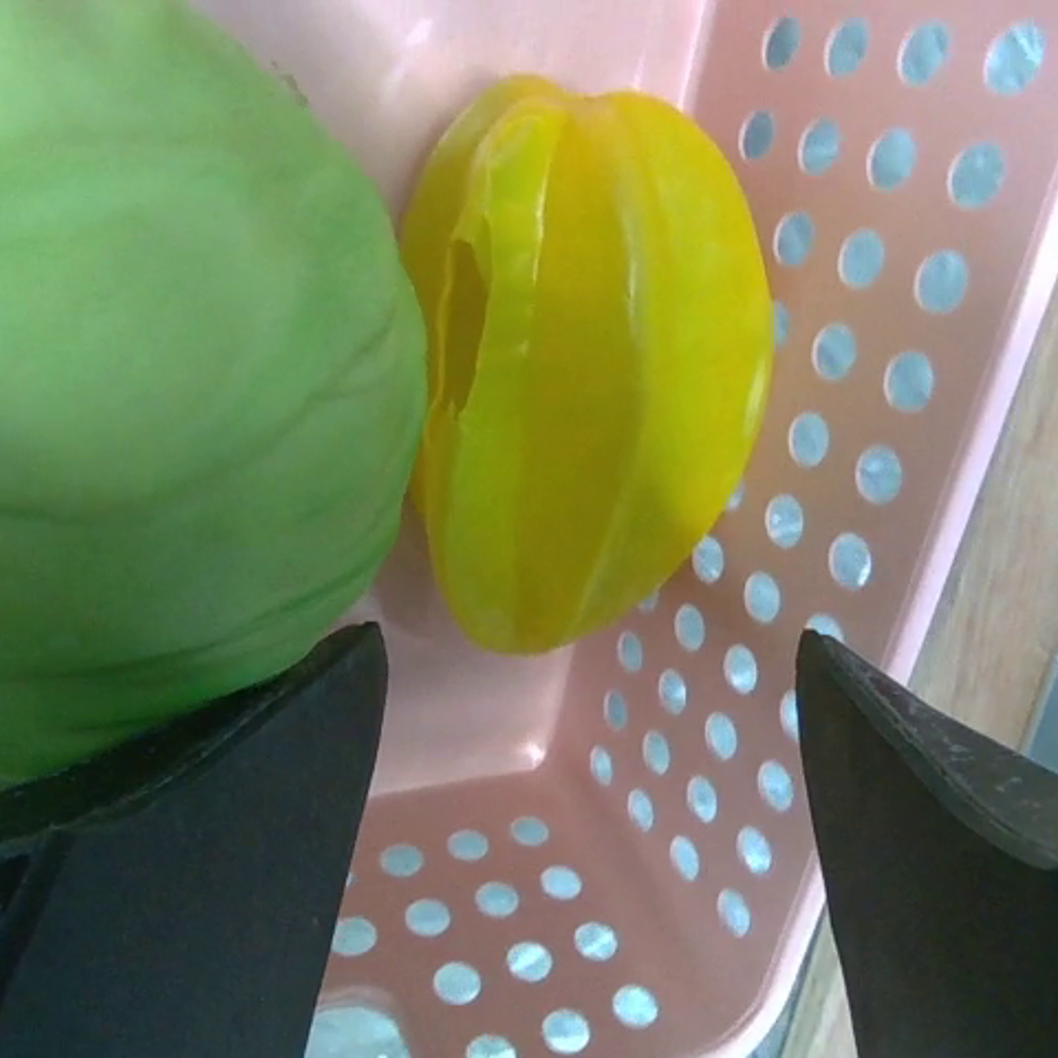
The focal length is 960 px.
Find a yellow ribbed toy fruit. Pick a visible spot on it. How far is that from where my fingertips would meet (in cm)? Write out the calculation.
Where the fingertips would meet: at (586, 647), depth ~ 14.9 cm
Yellow ribbed toy fruit: at (578, 236), depth ~ 13.2 cm
Ahead = object depth - fingertip depth = 13.2 - 14.9 = -1.7 cm
Right of the fingertips ~ 0.0 cm
Down from the fingertips ~ -5.9 cm
Straight-line distance = sqrt(ahead**2 + right**2 + down**2) = sqrt((-1.7)**2 + 0.0**2 + (-5.9)**2) = 6.1 cm
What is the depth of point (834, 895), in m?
0.120
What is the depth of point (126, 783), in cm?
8.4
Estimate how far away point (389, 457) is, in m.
0.110
